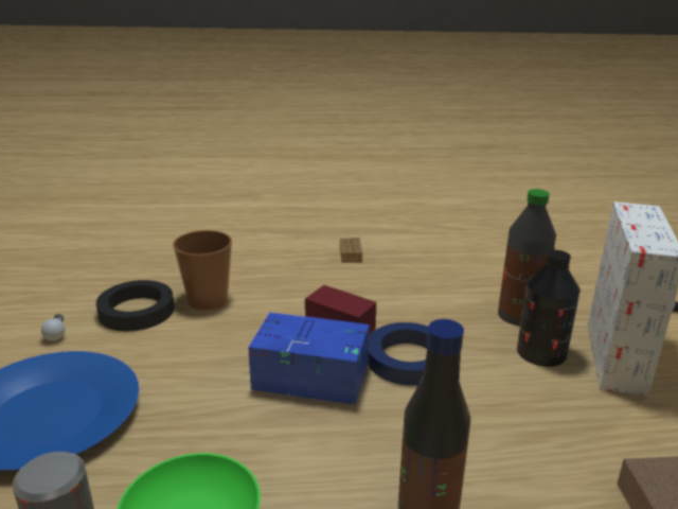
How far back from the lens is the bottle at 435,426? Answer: The camera is 22.1 inches from the bottle at 435,426.
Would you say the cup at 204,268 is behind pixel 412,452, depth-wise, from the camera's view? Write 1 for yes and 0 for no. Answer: 1
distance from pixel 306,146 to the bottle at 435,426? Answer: 50.0 inches or so.
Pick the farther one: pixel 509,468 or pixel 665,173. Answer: Probably pixel 665,173.
